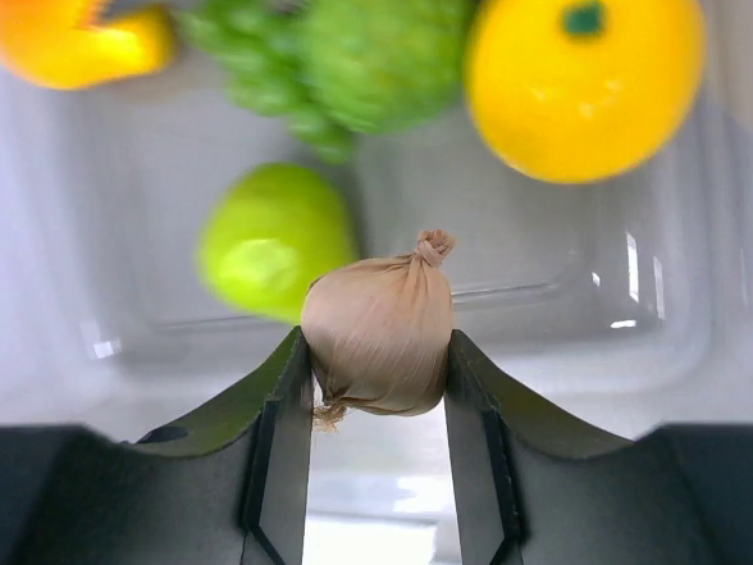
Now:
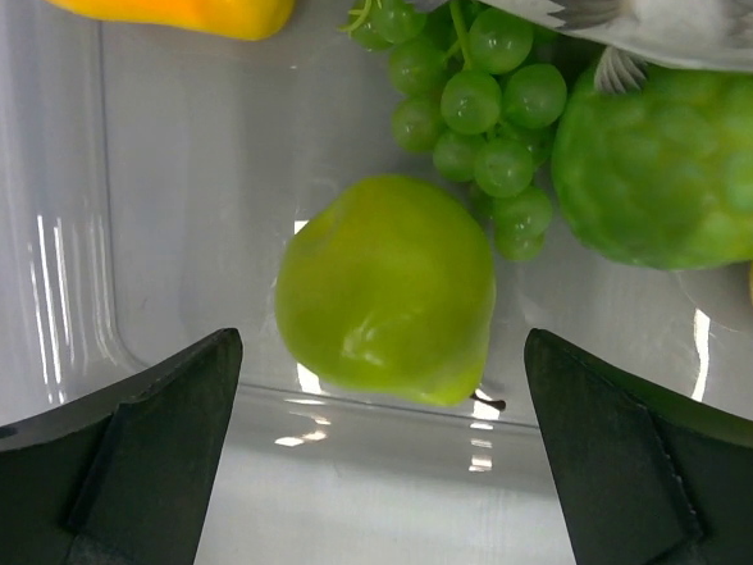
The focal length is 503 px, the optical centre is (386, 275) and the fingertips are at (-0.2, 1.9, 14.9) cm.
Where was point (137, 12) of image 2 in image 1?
[84, 75]
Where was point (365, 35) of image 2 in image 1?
[206, 45]
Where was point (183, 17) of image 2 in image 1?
[109, 69]
